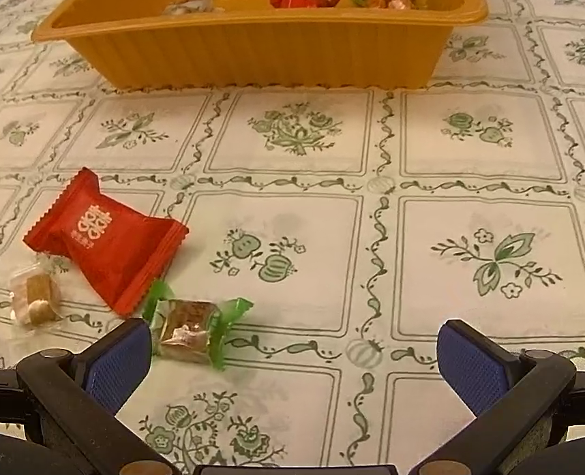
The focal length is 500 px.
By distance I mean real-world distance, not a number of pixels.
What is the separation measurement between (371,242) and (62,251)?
0.142 m

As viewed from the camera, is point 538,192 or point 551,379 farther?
point 538,192

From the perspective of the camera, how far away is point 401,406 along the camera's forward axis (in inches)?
6.65

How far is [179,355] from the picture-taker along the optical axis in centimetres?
18.8

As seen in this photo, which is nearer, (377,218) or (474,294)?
(474,294)

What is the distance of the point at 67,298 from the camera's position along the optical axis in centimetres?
21.9

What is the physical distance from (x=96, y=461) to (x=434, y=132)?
23.9cm

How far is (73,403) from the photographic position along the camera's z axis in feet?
0.240

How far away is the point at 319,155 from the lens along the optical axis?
259mm

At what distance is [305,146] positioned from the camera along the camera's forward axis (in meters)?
0.265

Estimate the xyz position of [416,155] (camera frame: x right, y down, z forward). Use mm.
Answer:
(62, -41, 249)

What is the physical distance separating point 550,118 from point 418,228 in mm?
116

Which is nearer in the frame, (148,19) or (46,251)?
(46,251)

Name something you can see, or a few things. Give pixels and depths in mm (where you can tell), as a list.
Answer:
- clear-wrapped brown candy (35,299)
- red packet (106,238): 212 mm
- green-wrapped candy (194,323): 187 mm
- orange tray (262,60): 284 mm

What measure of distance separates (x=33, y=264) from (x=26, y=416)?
0.591 ft

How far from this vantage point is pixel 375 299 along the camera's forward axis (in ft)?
0.651

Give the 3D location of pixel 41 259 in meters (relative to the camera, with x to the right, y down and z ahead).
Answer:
(-0.126, 0.012, 0.236)

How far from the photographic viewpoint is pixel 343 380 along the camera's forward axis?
0.179 meters
